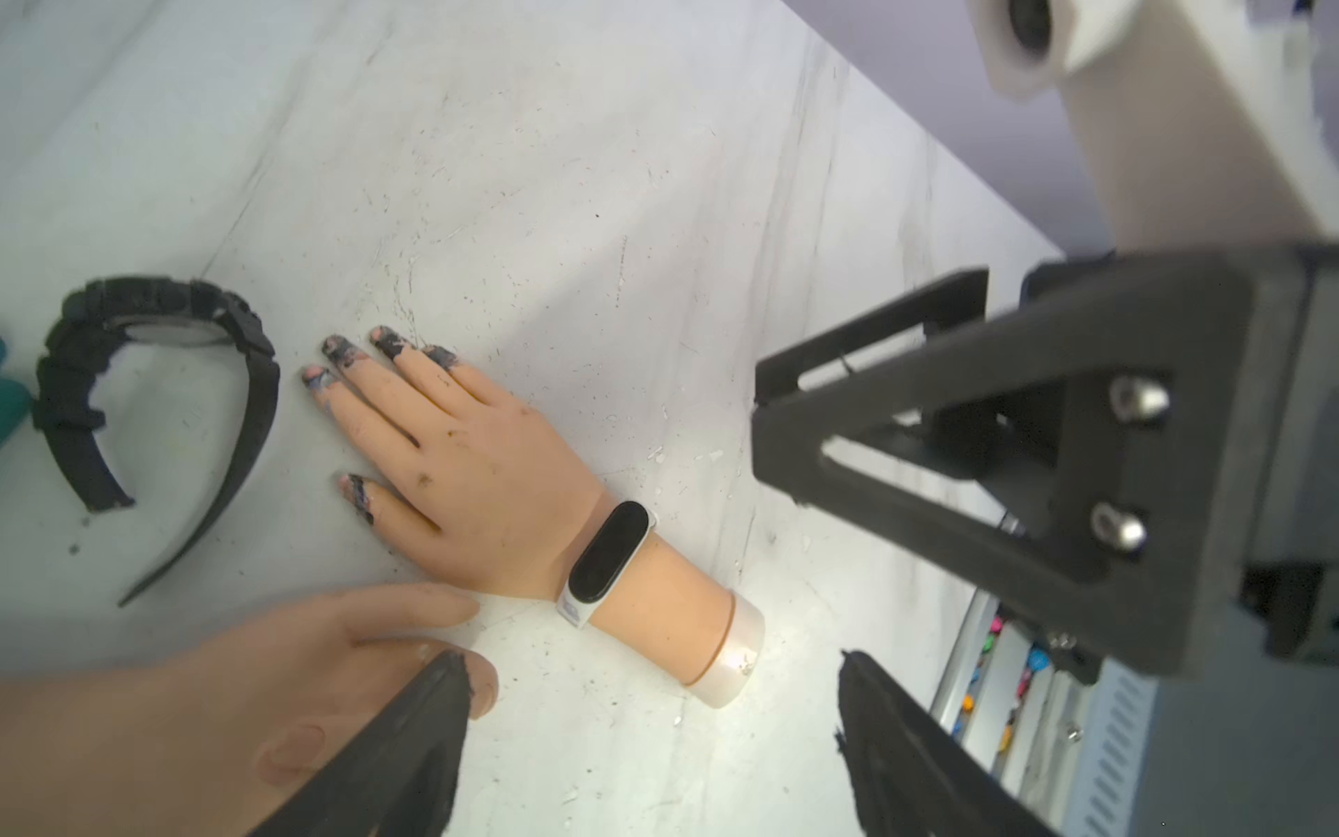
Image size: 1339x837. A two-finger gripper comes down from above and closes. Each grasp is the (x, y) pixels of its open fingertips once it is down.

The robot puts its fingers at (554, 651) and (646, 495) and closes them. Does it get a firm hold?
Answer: Yes

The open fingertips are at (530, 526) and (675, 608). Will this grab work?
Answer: No

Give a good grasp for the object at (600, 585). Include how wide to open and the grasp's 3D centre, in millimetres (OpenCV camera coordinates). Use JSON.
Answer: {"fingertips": [[618, 673], [689, 545]], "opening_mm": 68, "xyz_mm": [-2, 92, 240]}

